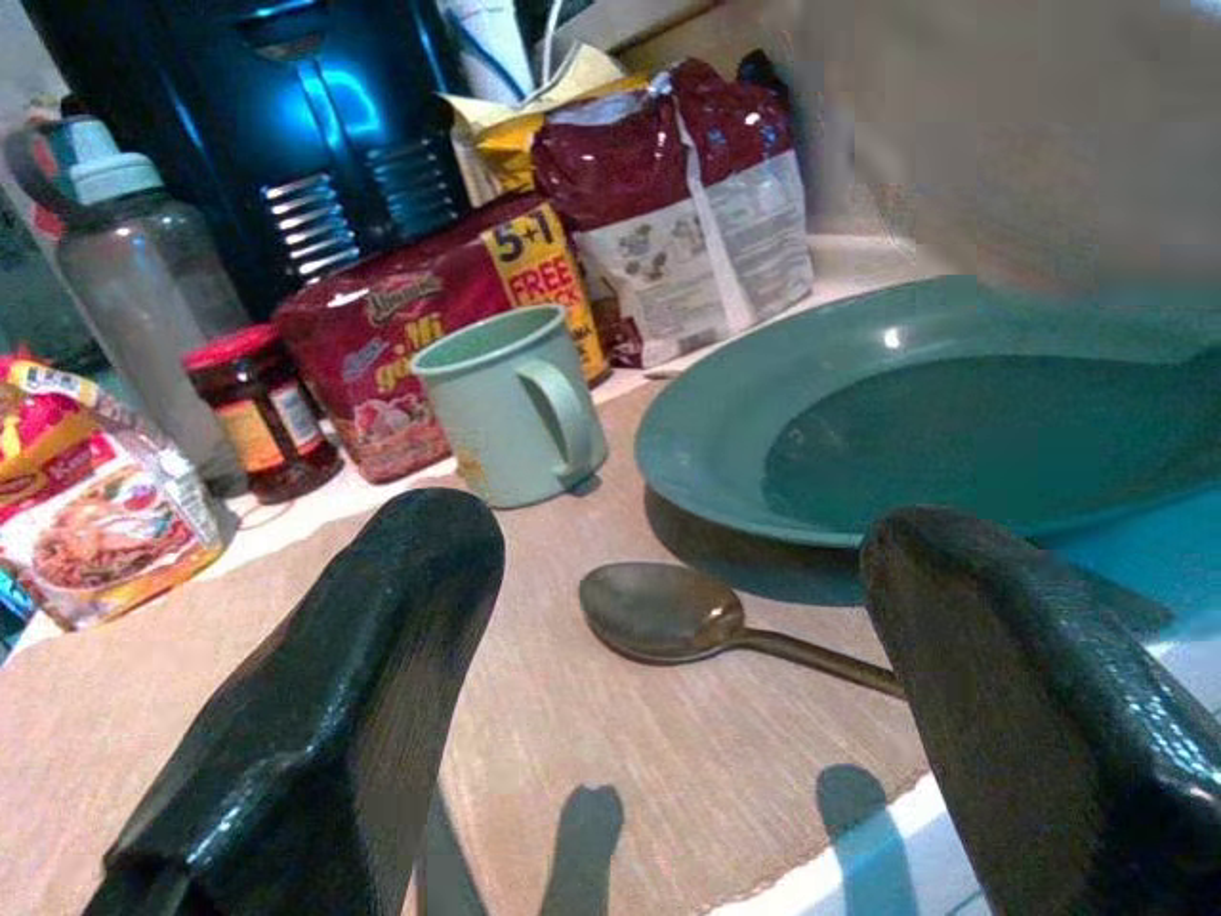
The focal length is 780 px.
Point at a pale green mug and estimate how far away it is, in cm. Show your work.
Location: (502, 380)
Edge pixels: (445, 433), (586, 386)
Span in pixels = sqrt((586 - 445)^2 + (433 - 386)^2) = 149 px
True span: about 7.1 cm
Depth = focal length * true span / span in pixels = 780 * 7.1 / 149 = 37.2 cm
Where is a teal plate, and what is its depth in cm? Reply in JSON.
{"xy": [842, 430], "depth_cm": 32.8}
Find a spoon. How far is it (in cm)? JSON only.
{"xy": [659, 611], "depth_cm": 25.9}
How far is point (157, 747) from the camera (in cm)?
29.6
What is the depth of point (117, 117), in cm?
54.2
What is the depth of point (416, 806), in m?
0.079
